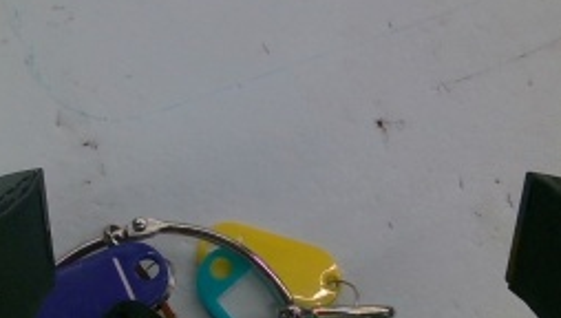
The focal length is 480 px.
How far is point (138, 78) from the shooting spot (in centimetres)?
18.1

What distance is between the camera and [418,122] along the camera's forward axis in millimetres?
206

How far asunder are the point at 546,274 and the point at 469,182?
11.1cm

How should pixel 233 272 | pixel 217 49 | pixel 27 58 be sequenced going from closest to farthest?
pixel 233 272, pixel 27 58, pixel 217 49

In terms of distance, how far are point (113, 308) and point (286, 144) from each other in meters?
0.088

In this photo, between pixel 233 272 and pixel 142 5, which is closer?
pixel 233 272

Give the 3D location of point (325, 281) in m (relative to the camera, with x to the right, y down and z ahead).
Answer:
(0.014, 0.040, 0.158)

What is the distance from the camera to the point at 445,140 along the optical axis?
20.5cm

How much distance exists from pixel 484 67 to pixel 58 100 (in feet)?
0.617

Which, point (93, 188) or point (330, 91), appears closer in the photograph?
point (93, 188)

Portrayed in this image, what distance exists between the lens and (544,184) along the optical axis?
3.63 inches

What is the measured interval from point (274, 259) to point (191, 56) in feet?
0.294

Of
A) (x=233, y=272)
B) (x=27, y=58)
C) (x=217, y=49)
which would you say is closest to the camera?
(x=233, y=272)

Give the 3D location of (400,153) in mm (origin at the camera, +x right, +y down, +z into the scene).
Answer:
(47, -2, 196)

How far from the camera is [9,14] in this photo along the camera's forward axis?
7.08 inches

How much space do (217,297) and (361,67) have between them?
0.393 ft

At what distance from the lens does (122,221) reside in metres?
0.153

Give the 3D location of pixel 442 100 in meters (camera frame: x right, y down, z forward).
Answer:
(0.069, -0.025, 0.216)

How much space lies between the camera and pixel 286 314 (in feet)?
0.478

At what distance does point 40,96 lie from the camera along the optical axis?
0.167m

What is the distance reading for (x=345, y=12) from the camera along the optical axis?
228 millimetres

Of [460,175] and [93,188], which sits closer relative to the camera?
[93,188]

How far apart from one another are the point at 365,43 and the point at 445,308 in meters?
0.117
